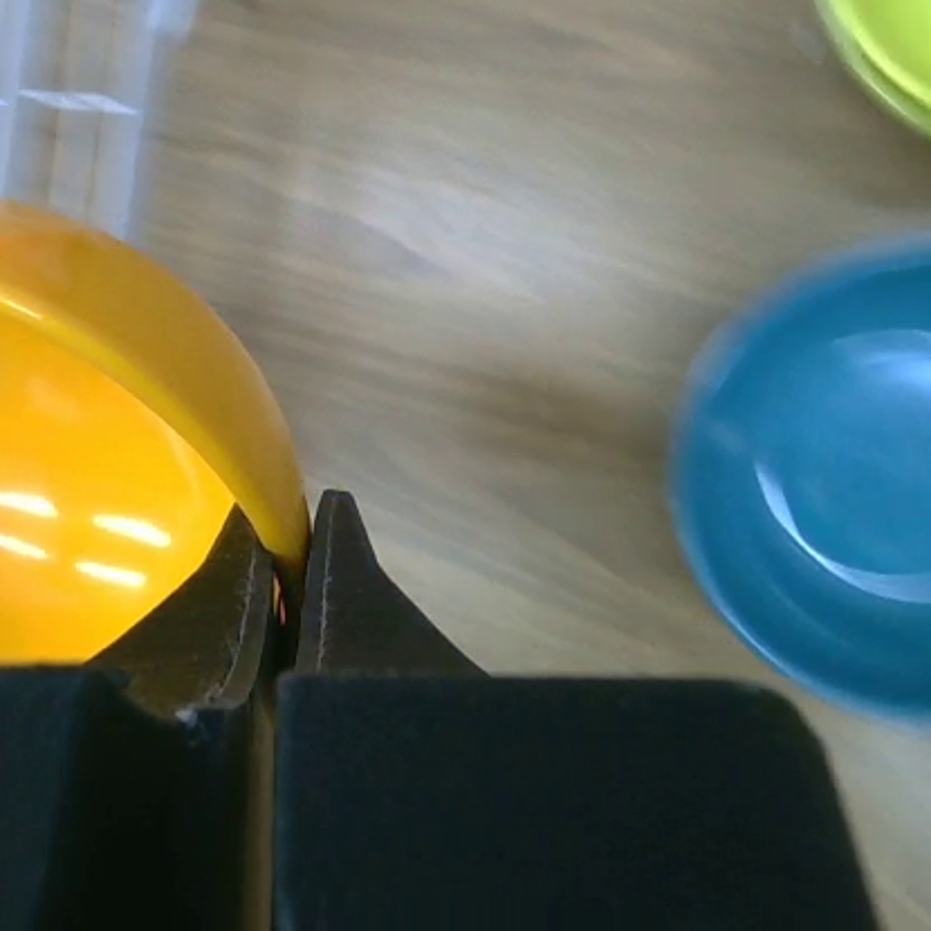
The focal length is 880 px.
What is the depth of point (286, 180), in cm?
32.2
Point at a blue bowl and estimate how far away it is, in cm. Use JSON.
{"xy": [862, 438], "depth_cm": 23.9}
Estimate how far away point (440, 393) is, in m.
0.300
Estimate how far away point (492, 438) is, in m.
0.294
